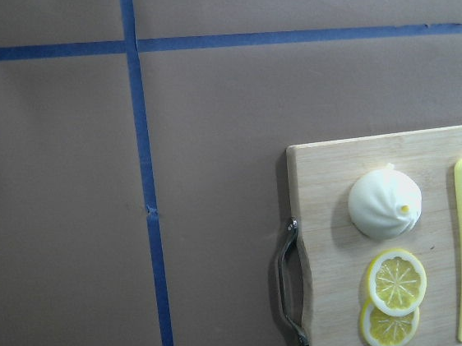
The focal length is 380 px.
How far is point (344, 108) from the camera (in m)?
0.338
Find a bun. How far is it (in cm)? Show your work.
Pixel: (384, 202)
Edge pixels: (351, 220), (417, 185)
Apparent size = √((417 − 351)² + (220 − 185)²) = 75 px
Actual size ≈ 6.0 cm
Depth = focal length × actual size / apparent size = 380 × 6.0 / 75 = 30.4 cm
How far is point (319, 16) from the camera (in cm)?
32.8
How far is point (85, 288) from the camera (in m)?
0.312
